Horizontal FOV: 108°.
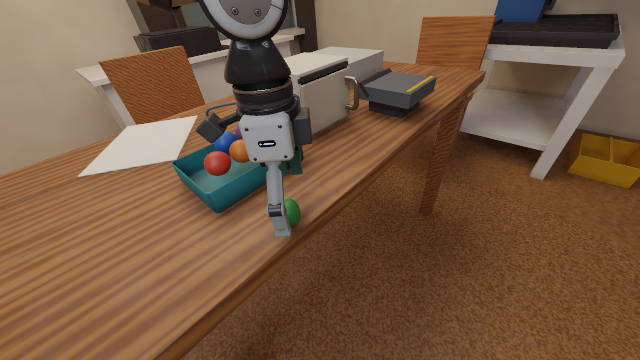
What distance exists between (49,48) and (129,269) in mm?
2661

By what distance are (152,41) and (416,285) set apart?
7.378ft

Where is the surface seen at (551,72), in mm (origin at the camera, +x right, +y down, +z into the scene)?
(1908, -886, 1935)

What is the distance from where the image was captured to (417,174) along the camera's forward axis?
66.42 inches

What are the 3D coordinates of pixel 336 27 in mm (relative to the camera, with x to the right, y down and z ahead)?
(213, -1970, 3034)

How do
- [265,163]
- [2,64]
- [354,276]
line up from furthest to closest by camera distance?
[2,64]
[354,276]
[265,163]

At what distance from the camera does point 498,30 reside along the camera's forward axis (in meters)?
1.531

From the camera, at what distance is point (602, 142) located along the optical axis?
5.384 ft

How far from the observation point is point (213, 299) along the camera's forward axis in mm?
297

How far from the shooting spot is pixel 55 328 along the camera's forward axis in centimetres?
28.4

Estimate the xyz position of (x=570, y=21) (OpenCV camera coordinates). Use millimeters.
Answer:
(1686, -1067, 1581)

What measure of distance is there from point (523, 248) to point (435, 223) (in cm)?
40.4

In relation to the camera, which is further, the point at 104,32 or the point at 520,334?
the point at 104,32

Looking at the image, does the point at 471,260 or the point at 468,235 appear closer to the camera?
the point at 471,260

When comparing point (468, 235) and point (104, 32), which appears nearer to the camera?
point (468, 235)

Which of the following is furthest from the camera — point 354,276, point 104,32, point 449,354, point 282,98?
point 104,32

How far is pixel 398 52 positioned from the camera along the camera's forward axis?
8.764ft

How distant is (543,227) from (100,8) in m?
3.545

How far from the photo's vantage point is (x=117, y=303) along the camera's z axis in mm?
303

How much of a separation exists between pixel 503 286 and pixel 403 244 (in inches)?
17.33

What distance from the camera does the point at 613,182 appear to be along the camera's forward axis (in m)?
1.450

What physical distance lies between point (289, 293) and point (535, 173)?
172.1 centimetres

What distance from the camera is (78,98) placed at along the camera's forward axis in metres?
2.068
